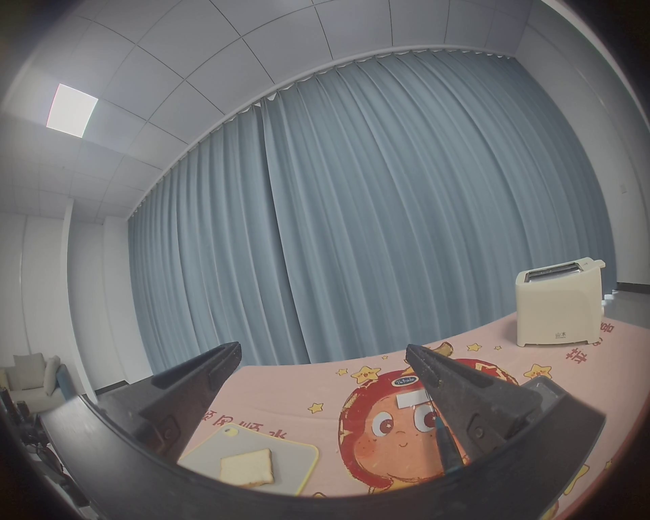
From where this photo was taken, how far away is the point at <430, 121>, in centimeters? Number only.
91.2
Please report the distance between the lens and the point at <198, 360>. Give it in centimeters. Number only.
6.4
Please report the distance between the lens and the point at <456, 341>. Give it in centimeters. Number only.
42.7
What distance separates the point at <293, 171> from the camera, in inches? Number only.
45.6
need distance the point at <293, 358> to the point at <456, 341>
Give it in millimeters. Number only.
1006
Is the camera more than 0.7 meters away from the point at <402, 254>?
yes
